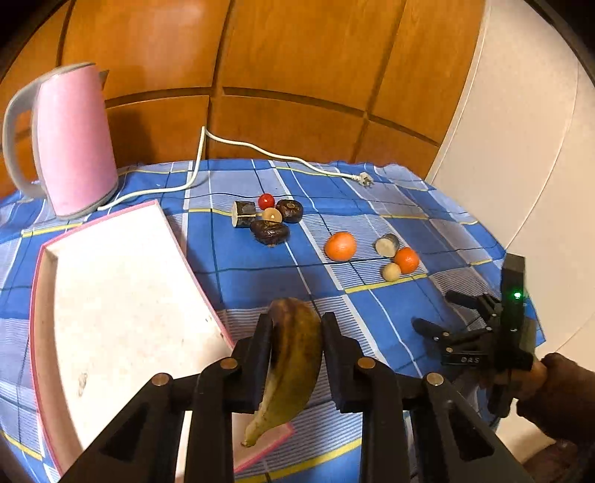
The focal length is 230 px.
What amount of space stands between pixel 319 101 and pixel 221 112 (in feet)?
0.75

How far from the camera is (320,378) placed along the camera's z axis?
177 millimetres

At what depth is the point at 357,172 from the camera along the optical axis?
0.56 metres

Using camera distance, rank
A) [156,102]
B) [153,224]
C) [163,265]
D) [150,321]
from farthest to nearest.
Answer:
[156,102] → [153,224] → [163,265] → [150,321]

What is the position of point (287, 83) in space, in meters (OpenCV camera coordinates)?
(-0.018, -0.382, 0.389)

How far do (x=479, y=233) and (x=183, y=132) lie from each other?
845 millimetres

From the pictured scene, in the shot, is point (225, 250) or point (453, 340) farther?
point (225, 250)

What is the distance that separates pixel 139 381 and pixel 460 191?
0.94 meters

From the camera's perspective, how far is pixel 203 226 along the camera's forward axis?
0.28m

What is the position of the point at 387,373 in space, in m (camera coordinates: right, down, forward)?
(0.032, 0.040, 0.067)

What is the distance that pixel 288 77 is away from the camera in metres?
0.38

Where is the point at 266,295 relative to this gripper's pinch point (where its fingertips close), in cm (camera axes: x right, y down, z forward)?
(-3.0, 0.3, 10.1)

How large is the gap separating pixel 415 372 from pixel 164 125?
588 millimetres

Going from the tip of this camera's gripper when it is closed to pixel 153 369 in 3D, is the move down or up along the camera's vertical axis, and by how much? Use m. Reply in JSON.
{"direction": "down", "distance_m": 0.055}

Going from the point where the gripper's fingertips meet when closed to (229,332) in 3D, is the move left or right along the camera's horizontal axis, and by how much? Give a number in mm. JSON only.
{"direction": "left", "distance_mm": 58}

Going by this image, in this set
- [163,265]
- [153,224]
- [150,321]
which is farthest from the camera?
[153,224]

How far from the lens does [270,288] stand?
0.24m

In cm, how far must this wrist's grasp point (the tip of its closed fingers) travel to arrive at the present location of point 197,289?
10.1

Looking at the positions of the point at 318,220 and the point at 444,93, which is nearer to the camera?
the point at 318,220

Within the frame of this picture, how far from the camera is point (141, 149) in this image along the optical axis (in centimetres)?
37.1

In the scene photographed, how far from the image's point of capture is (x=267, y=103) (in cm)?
41.4

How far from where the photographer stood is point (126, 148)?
35.2 cm

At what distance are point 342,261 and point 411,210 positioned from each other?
1.004 ft

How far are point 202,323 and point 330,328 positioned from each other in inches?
5.21

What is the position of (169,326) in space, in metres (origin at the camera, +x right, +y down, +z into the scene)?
(-0.112, 0.060, 0.175)

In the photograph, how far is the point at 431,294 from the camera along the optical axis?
292 mm

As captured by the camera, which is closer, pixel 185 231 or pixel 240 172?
pixel 185 231
